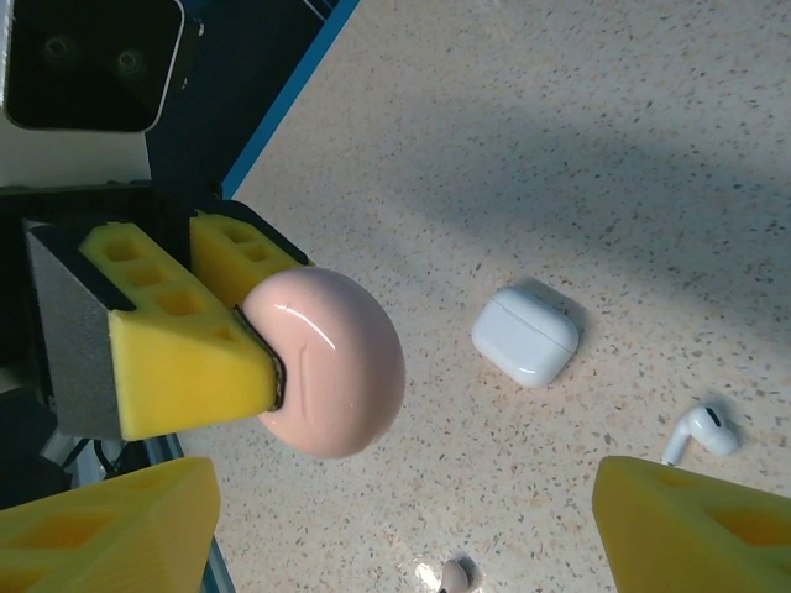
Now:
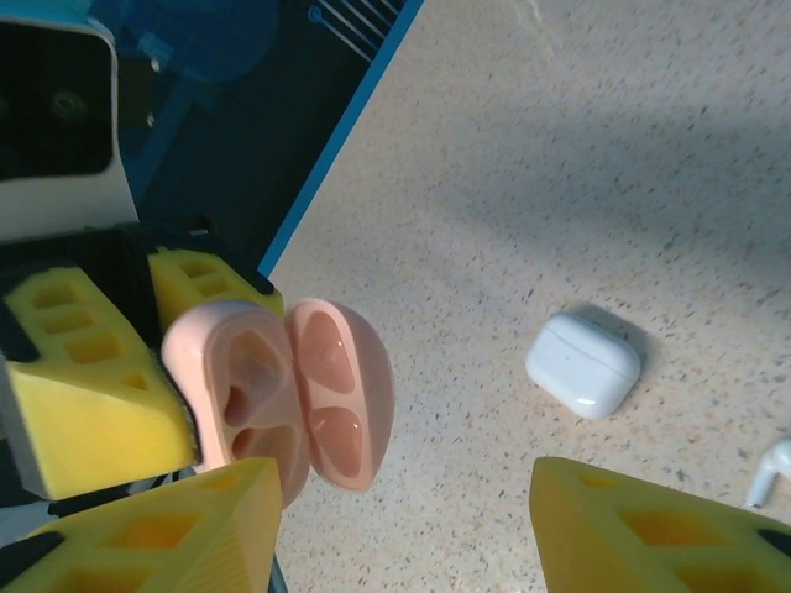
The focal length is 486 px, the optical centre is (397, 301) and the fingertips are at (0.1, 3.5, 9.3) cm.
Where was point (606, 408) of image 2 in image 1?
[544, 377]
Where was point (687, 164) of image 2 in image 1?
[631, 155]
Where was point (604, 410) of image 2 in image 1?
[543, 380]
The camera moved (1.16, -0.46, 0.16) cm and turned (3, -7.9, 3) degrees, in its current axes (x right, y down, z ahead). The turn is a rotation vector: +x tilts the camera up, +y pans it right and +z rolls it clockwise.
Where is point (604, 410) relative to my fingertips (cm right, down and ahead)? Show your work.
In image 1: (543, 380)
Lens distortion: small
Without the rotation = (543, 380) rotated by (-3, 7.9, -3) degrees = (627, 401)
Parallax in x = 627 - 604 = 23 px
Pixels from centre = 627 - 397 = 230 px
Depth = (focal length * move right - pixels from centre * move ahead) / parallax = (486 * 1.16 - 230 * 0.16) / 23 = (563.76 - 36.8) / 23 = 526.96 / 23 = 22.9 cm
Right of the camera ~ 9.9 cm
Down from the camera ~ 5.2 cm
Offset = (right, down, depth) - fingertips = (9.9, 5.2, 22.9) - (0.1, 3.5, 9.3) = (9.8, 1.7, 13.6) cm
Would the fingertips close on that exact spot? no
